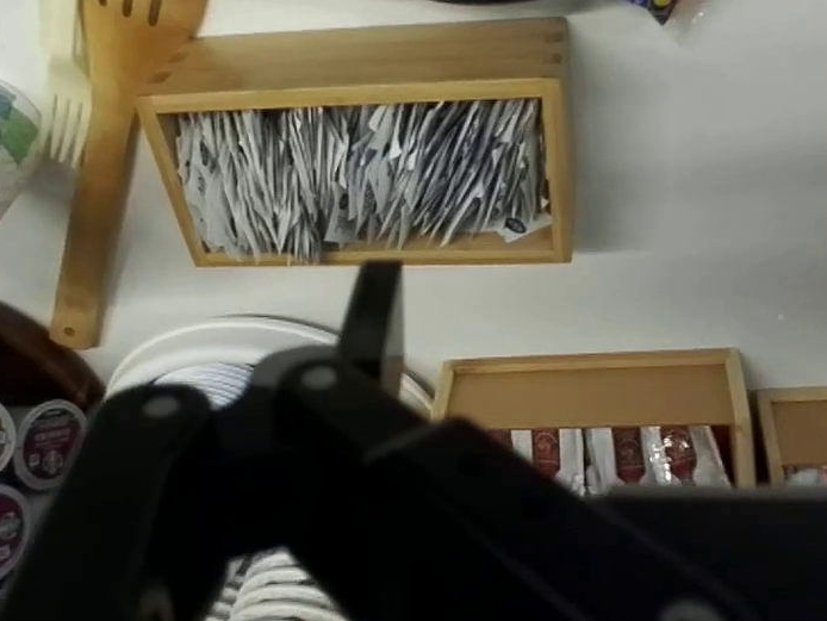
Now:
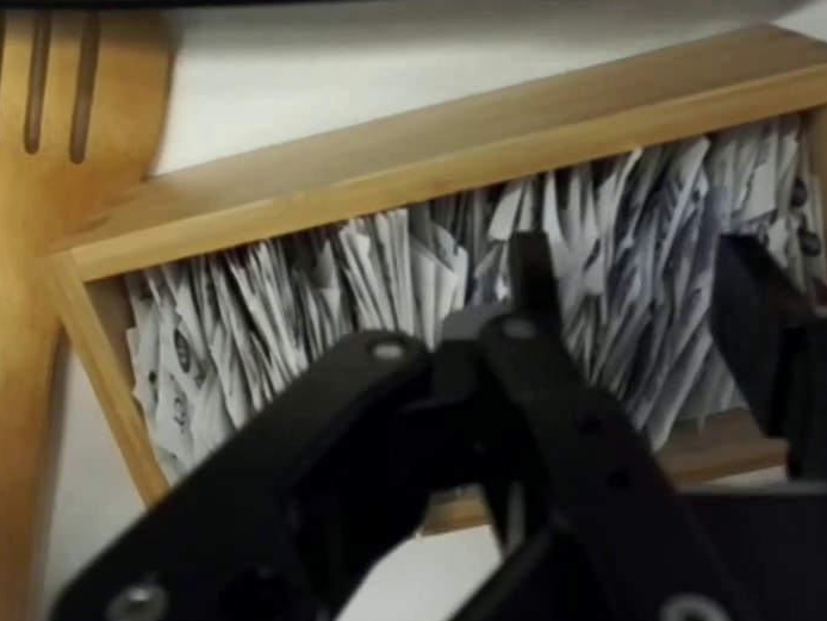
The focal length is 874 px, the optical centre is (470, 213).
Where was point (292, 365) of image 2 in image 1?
[258, 175]
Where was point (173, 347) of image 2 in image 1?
[199, 150]
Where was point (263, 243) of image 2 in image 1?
[250, 111]
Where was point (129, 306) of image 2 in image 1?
[177, 124]
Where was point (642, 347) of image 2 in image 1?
[441, 196]
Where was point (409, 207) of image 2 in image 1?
[325, 107]
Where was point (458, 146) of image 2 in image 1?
[354, 79]
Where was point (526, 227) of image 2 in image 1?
[384, 127]
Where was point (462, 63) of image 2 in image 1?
[383, 6]
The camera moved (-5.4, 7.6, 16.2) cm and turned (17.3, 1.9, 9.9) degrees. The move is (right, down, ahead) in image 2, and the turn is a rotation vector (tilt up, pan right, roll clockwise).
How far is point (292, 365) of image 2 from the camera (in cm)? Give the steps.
In image 1: (258, 175)
Lens distortion: small
Without the rotation = (258, 175) rotated by (-17.3, -1.9, -9.9) degrees = (238, 486)
Disparity in y = 486 - 365 = 121 px
Pixels from centre = 486 - 213 = 273 px
Depth = (focal length * move down - pixels from centre * move ahead) / disparity = (874 * 7.6 - 273 * 16.2) / 121 = (6642.4 - 4422.6) / 121 = 2219.8 / 121 = 18.3 cm
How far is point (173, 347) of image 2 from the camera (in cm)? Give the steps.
In image 1: (199, 150)
Lens distortion: small
Without the rotation = (199, 150) rotated by (-17.3, -1.9, -9.9) degrees = (174, 470)
Disparity in y = 470 - 347 = 123 px
Pixels from centre = 470 - 213 = 257 px
Depth = (focal length * move down - pixels from centre * move ahead) / disparity = (874 * 7.6 - 257 * 16.2) / 123 = (6642.4 - 4163.4) / 123 = 2479 / 123 = 20.2 cm
